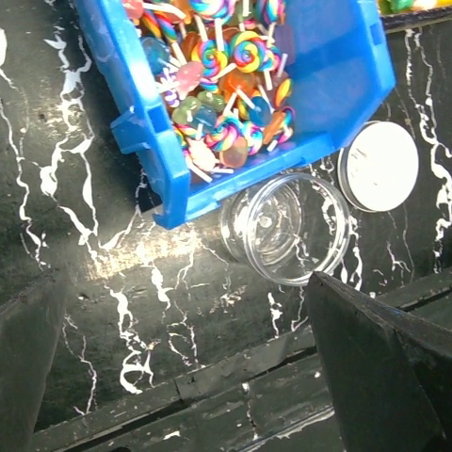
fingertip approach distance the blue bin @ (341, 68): 16.5cm.
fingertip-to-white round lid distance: 29.1cm.
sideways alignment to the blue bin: 9.9cm right.
